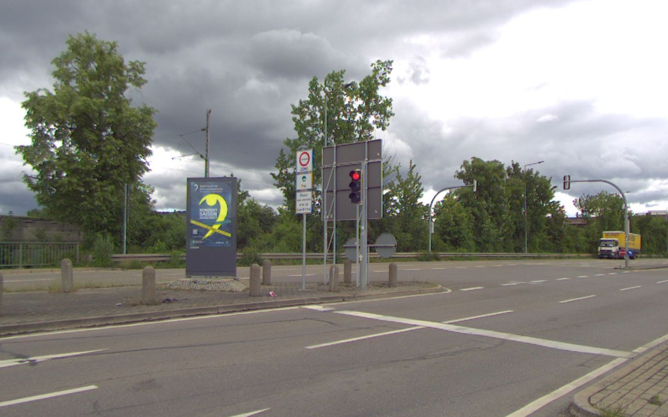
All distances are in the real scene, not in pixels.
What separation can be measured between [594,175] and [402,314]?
3404 cm

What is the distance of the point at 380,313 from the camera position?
1022cm

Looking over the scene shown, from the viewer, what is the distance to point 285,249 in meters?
31.1

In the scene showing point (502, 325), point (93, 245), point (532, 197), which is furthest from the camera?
point (532, 197)

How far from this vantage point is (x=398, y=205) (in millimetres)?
47306

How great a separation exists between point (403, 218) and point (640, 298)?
105 feet

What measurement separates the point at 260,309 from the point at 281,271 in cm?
1029

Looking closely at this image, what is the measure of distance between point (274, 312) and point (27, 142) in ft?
60.7

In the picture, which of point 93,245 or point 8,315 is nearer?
point 8,315

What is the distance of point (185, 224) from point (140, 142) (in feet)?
40.4

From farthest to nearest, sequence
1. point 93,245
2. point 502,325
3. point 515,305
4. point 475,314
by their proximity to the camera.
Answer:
point 93,245, point 515,305, point 475,314, point 502,325

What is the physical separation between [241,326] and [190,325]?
842mm

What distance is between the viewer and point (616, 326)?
9.50 m

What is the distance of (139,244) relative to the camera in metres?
25.8

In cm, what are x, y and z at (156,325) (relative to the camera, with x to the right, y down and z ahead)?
(-287, 182, 822)

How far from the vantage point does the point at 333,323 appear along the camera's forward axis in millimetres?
8828

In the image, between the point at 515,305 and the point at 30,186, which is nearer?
the point at 515,305

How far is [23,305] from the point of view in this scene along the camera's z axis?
355 inches

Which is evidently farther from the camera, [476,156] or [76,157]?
[476,156]

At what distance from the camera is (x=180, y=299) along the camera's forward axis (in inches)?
414

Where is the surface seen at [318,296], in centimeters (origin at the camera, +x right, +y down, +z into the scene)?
(-37, 203, 1238)

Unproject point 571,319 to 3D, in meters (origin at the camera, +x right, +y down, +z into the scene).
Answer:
(4.57, 2.06, 10.17)

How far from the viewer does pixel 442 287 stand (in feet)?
53.2
